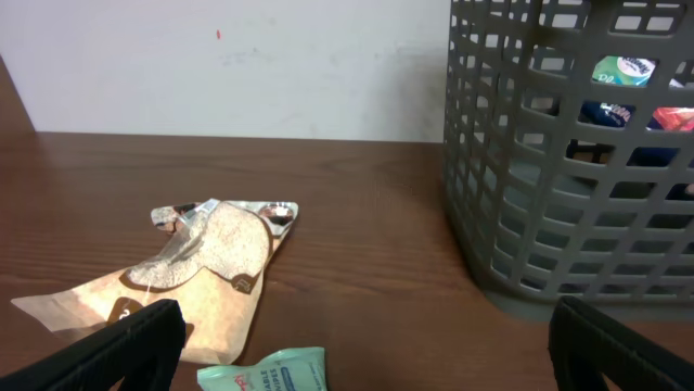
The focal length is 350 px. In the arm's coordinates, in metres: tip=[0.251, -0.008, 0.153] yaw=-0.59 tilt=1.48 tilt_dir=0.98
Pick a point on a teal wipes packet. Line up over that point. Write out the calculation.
Teal wipes packet: at (290, 370)
Where the gripper would land: below the image
Gap right in the image ≈ -0.033 m
Gap up in the image ≈ 0.071 m
Image right, in the arm's axes = (cos(yaw), sin(yaw)) = (cos(-0.59), sin(-0.59)) = (0.831, -0.556)
Image up, in the arm's axes = (-sin(yaw), cos(yaw)) = (0.556, 0.831)
Move = gap right × image right + gap up × image up = -0.033 × (0.831, -0.556) + 0.071 × (0.556, 0.831) = (0.012, 0.077) m
Goal = tip + move = (0.251, -0.008) + (0.012, 0.077) = (0.263, 0.069) m
Length of the move = √(0.012² + 0.077²) = 0.078 m
Lined up already (within 0.02 m)? 0.078 ≥ 0.02, so no
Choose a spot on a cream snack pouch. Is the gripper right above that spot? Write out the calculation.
Cream snack pouch: at (203, 273)
Where the gripper would land: below the image
Gap right in the image ≈ -0.123 m
Gap up in the image ≈ 0.164 m
Image right, in the arm's axes = (cos(yaw), sin(yaw)) = (cos(-0.59), sin(-0.59)) = (0.831, -0.556)
Image up, in the arm's axes = (-sin(yaw), cos(yaw)) = (0.556, 0.831)
Move = gap right × image right + gap up × image up = -0.123 × (0.831, -0.556) + 0.164 × (0.556, 0.831) = (-0.011, 0.205) m
Goal = tip + move = (0.251, -0.008) + (-0.011, 0.205) = (0.240, 0.197) m
Length of the move = √((-0.011)² + 0.205²) = 0.205 m
Lined up (within 0.02 m)? 0.205 ≥ 0.02, so no
